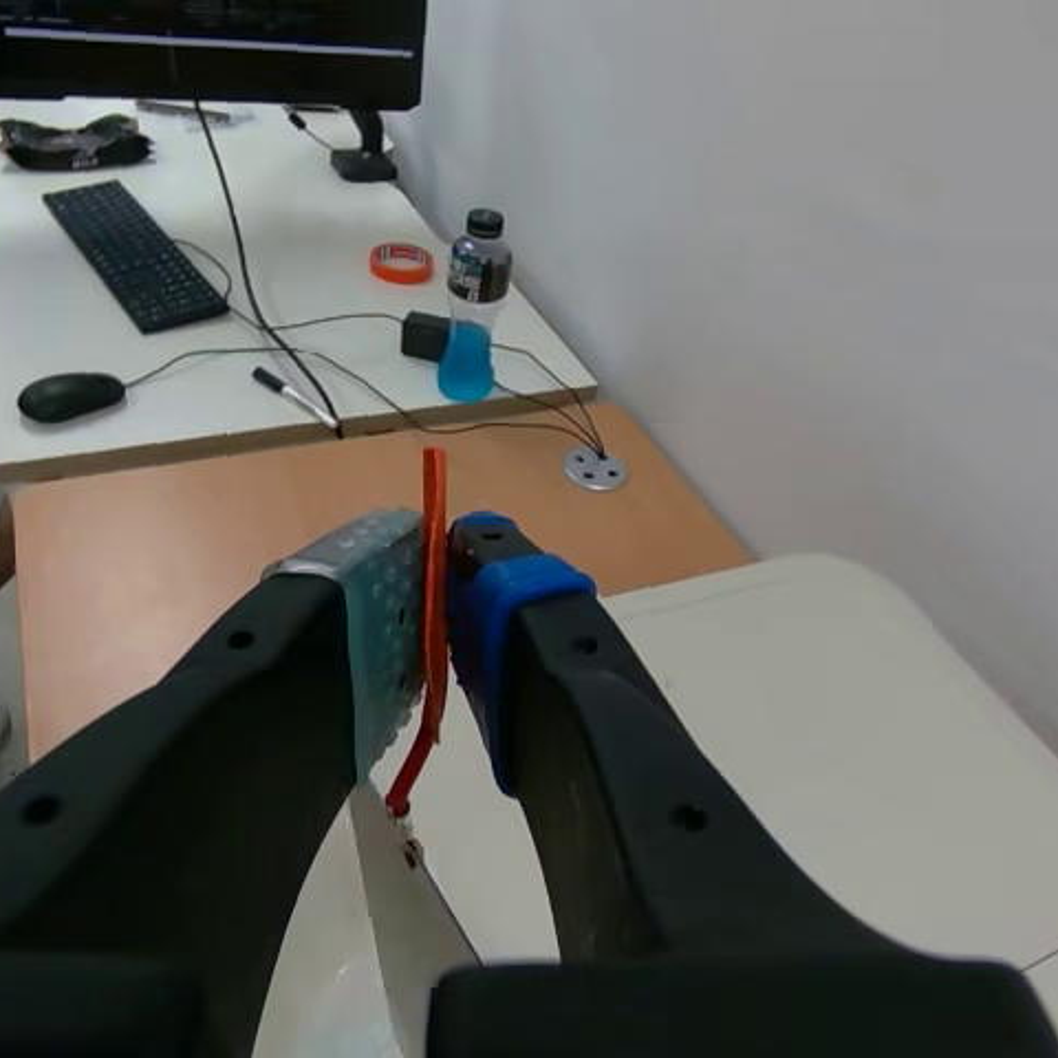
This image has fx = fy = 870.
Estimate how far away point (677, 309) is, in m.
0.967
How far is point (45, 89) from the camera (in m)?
1.125
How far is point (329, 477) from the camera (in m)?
0.927
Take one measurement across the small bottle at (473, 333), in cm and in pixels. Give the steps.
Actual size: about 23.3 cm
Edge pixels: (466, 402), (486, 209)
Apparent size = sqrt((486 - 466)^2 + (402 - 209)^2) = 194 px
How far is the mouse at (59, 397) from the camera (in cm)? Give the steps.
Actual size: about 10.3 cm
Edge pixels: (20, 411), (116, 379)
Apparent size = sqrt((116 - 20)^2 + (411 - 379)^2) = 101 px
Depth = focal length * actual size / apparent size = 870 * 10.3 / 101 = 88.7 cm
